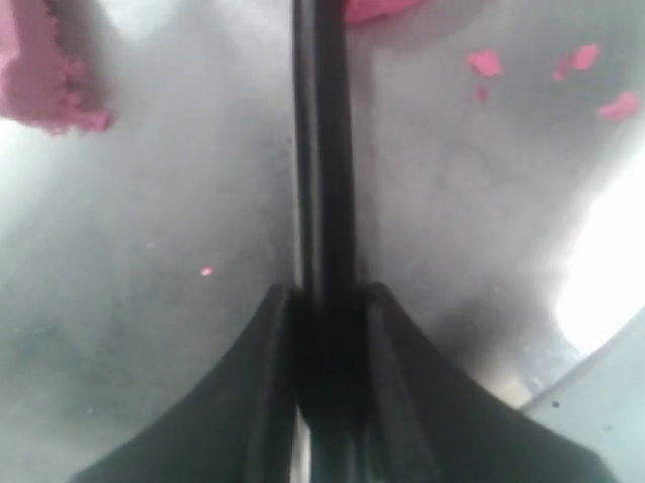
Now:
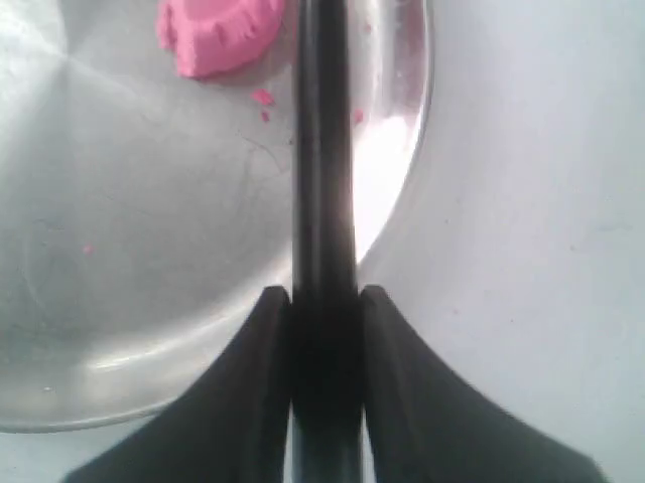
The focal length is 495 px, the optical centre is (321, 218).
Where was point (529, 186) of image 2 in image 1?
out of view
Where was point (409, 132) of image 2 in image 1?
out of view
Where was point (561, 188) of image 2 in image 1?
out of view
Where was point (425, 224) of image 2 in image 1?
out of view
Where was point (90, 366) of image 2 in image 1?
hidden
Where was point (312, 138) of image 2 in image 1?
moved
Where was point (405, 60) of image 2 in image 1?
out of view
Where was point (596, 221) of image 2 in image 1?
out of view
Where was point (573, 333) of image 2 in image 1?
out of view
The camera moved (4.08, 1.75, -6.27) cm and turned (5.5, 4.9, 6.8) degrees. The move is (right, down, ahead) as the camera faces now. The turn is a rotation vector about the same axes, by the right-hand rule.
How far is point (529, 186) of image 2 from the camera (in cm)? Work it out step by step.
Match in image 1: out of view, so can't triangulate
Depth: about 21.2 cm
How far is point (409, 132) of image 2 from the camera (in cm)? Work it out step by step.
Match in image 1: out of view, so can't triangulate
Depth: about 19.4 cm
